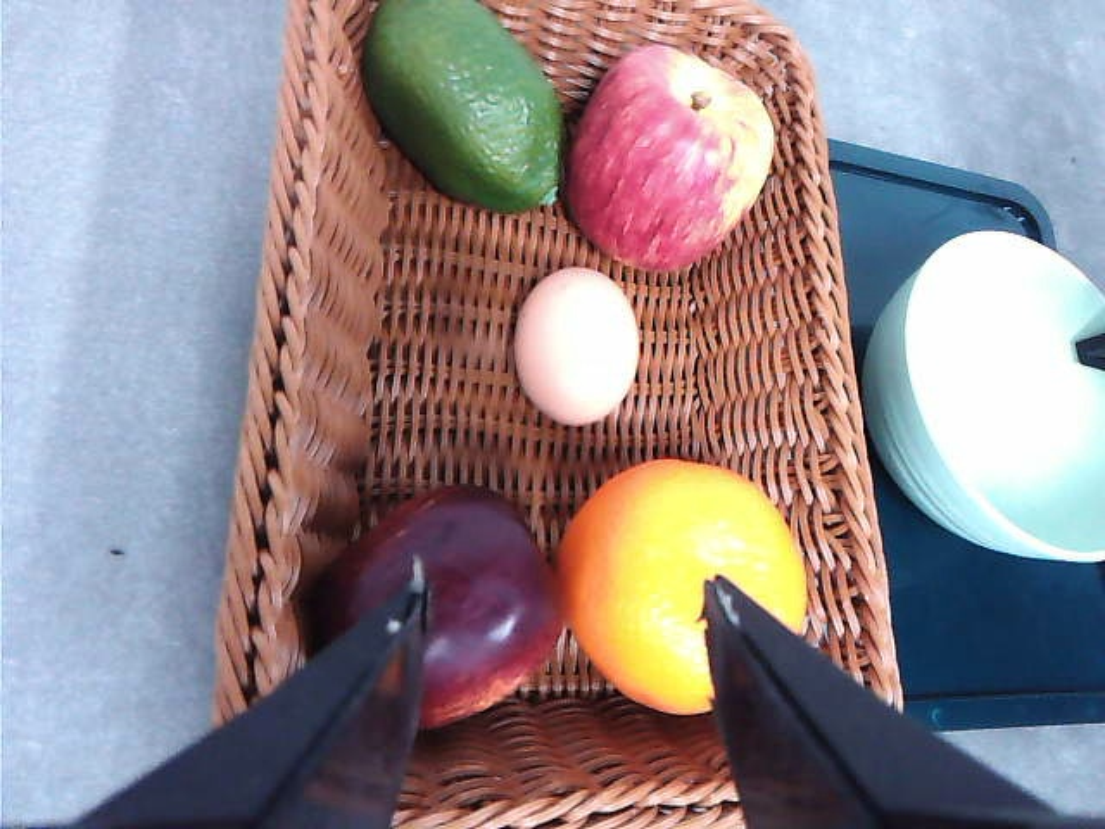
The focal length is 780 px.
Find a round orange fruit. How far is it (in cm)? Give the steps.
Pixel: (682, 579)
Edge pixels: (587, 656), (770, 500)
Size in pixels = sqrt((770 - 587)**2 + (656 - 500)**2) = 240 px
Actual size ~ 7.4 cm
Depth = focal length * actual size / size in pixels = 780 * 7.4 / 240 = 24.1 cm
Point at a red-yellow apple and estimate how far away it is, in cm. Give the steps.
Pixel: (669, 156)
Edge pixels: (613, 258), (717, 67)
Size in pixels = sqrt((717 - 613)**2 + (258 - 67)**2) = 217 px
Actual size ~ 7.9 cm
Depth = focal length * actual size / size in pixels = 780 * 7.9 / 217 = 28.4 cm
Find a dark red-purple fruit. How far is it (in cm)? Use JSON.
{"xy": [453, 594], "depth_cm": 20.3}
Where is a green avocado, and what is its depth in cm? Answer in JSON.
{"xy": [465, 99], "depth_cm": 26.2}
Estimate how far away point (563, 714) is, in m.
0.261
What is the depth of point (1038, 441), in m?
0.357
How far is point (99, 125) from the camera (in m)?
0.279
